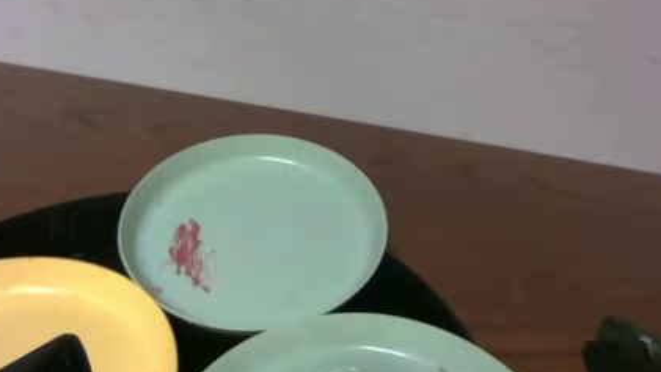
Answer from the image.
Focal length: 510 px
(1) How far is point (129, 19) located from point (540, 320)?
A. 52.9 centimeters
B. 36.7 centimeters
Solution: A
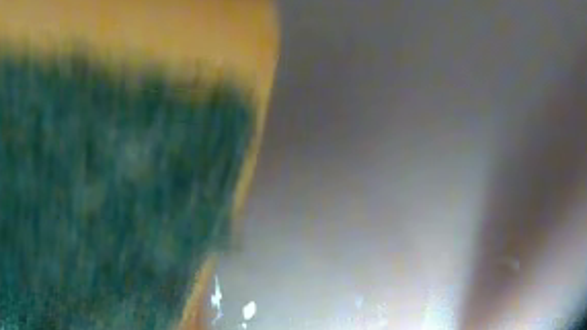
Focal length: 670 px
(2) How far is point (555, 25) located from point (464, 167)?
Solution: 2.0 centimeters
